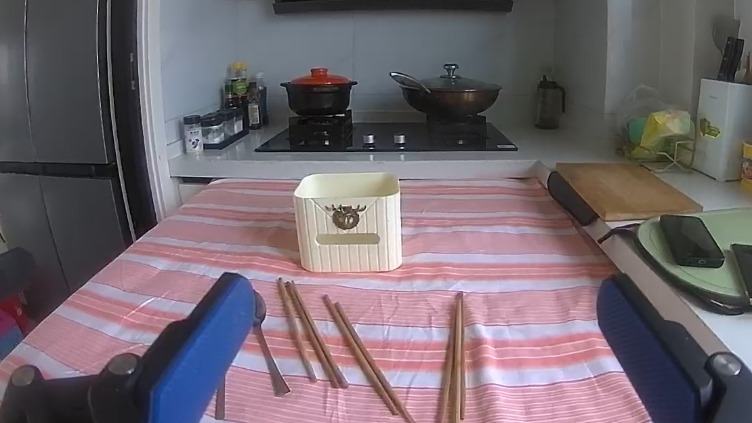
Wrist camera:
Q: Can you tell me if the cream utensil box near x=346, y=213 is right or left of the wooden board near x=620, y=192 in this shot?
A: Left.
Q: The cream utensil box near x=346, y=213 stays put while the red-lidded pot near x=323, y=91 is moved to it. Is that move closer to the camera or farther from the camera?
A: Closer.
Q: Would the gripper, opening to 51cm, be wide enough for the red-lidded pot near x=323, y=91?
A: Yes.
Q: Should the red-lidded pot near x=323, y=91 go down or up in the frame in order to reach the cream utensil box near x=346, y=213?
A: Down.
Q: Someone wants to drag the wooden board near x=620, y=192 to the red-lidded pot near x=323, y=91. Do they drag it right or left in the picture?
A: Left.
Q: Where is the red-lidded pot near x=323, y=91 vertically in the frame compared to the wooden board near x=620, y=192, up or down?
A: Up.
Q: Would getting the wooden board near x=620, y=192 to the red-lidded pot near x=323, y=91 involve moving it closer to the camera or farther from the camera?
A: Farther.
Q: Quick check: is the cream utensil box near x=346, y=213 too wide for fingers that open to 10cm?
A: Yes.
